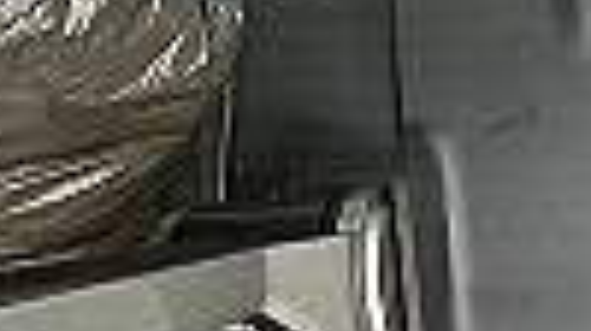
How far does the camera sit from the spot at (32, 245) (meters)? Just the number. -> 0.31
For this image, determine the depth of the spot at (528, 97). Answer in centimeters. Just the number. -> 38
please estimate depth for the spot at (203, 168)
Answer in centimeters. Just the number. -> 53
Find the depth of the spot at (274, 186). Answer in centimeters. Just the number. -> 51
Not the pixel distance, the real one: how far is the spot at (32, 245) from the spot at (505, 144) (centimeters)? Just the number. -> 31
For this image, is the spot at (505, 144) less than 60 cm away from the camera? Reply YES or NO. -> YES.
